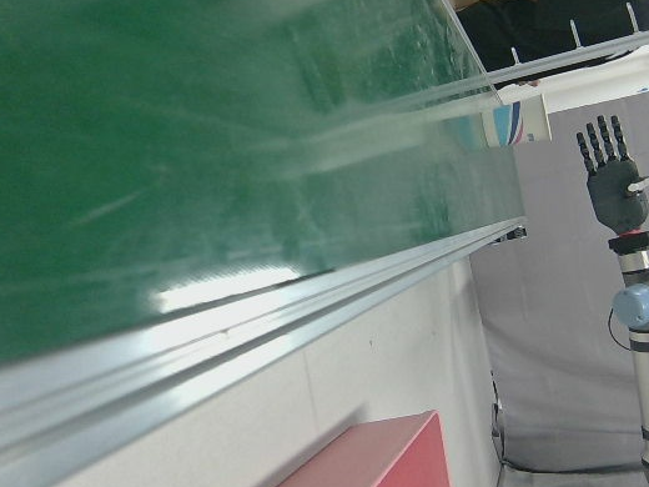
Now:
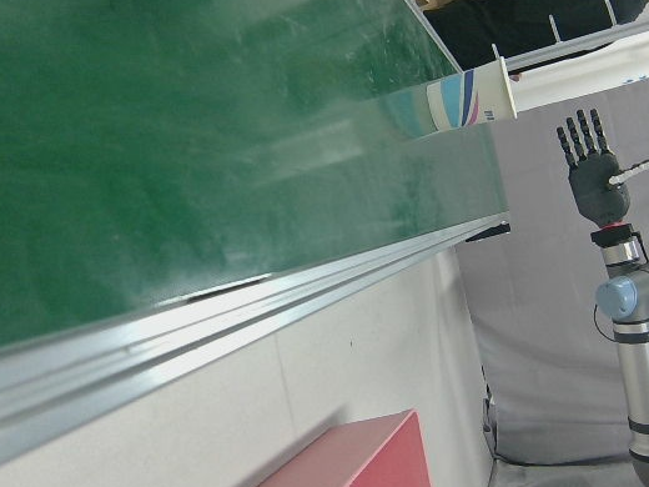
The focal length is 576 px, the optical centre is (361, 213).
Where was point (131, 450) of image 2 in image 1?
[165, 441]
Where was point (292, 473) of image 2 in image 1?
[316, 471]
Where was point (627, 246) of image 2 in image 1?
[644, 254]
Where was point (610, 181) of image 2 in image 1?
[630, 188]
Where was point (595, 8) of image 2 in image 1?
[617, 15]
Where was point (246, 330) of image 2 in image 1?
[324, 321]
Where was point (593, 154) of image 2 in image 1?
[613, 160]
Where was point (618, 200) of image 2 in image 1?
[637, 207]
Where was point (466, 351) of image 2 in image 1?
[477, 355]
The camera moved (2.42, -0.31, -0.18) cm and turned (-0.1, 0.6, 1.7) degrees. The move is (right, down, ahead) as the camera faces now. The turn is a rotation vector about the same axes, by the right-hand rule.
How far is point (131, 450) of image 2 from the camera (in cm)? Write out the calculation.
In image 1: (165, 441)
Lens distortion: small
Without the rotation = (165, 441) rotated by (0.1, -0.6, -1.7) degrees = (165, 446)
Parallax in x = 165 - 131 = 34 px
Pixels from centre = 165 - 361 = -196 px
Depth = (focal length * move right - pixels from centre * move ahead) / parallax = (576 * 2.42 - (-196) * (-0.18)) / 34 = (1393.92 - 35.28) / 34 = 1358.64 / 34 = 40.0 cm
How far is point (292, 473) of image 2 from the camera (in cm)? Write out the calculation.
In image 1: (316, 471)
Lens distortion: small
Without the rotation = (316, 471) rotated by (0.1, -0.6, -1.7) degrees = (318, 471)
Parallax in x = 318 - 292 = 26 px
Pixels from centre = 318 - 361 = -43 px
Depth = (focal length * move right - pixels from centre * move ahead) / parallax = (576 * 2.42 - (-43) * (-0.18)) / 26 = (1393.92 - 7.74) / 26 = 1386.18 / 26 = 53.3 cm
